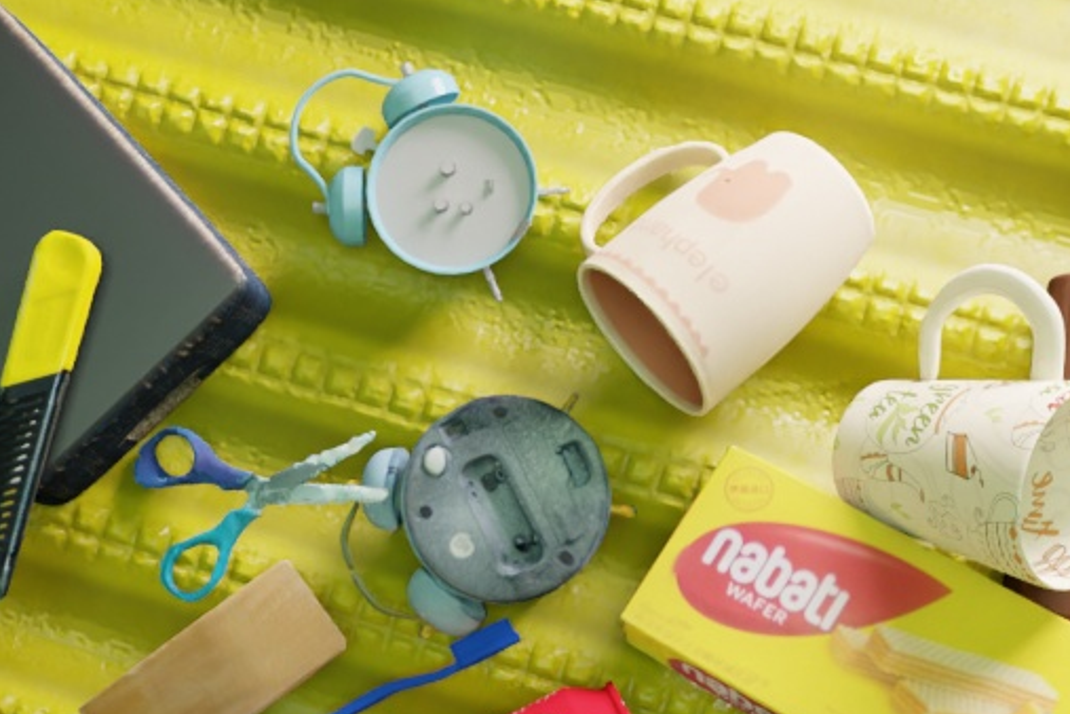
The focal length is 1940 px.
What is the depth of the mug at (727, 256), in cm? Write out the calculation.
Edge pixels: (607, 340), (828, 151)
Physical size ≈ 12.3 cm
Apparent size = √((828 - 607)² + (340 - 151)²) = 291 px
Distance from the camera = focal length × physical size / apparent size = 1940 × 12.3 / 291 = 82.0 cm
